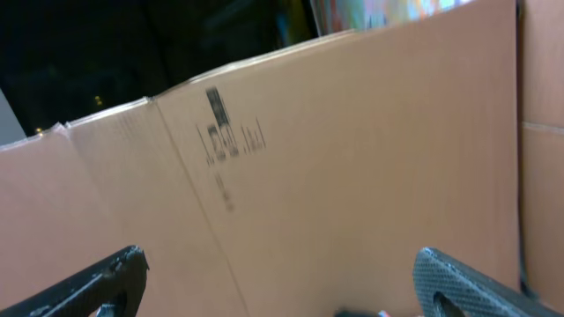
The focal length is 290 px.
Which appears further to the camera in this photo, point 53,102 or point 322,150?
point 53,102

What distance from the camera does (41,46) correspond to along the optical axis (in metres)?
1.945

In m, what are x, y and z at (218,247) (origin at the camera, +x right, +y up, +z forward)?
(-0.123, -0.181, 0.571)

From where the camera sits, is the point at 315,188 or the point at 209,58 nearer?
the point at 315,188

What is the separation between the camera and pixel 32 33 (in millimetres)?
1916

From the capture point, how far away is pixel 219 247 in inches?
22.50

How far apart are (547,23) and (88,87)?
2.453 metres

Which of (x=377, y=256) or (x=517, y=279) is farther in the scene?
(x=517, y=279)

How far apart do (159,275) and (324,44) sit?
0.539 m

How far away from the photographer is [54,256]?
53.0 centimetres

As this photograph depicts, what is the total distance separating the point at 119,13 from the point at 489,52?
87.65 inches

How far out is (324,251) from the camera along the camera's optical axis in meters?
0.612

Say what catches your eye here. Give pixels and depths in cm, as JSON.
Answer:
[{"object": "cardboard box", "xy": [353, 158], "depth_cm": 54.6}]

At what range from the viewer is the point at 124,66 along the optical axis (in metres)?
2.069

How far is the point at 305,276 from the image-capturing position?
62.6 centimetres

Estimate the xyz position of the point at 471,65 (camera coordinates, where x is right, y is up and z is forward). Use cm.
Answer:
(35.0, 16.7, 51.7)

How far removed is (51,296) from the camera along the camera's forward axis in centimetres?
6.1

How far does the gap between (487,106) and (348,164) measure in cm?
29.4
